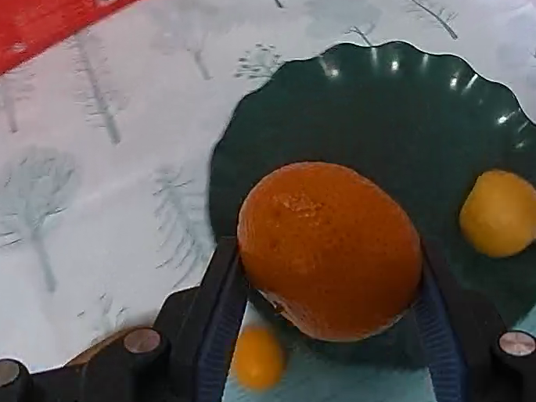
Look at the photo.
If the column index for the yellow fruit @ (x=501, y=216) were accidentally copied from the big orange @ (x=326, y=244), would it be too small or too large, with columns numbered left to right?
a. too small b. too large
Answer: a.
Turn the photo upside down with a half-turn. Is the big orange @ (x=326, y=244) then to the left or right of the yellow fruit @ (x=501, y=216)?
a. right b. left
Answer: a.
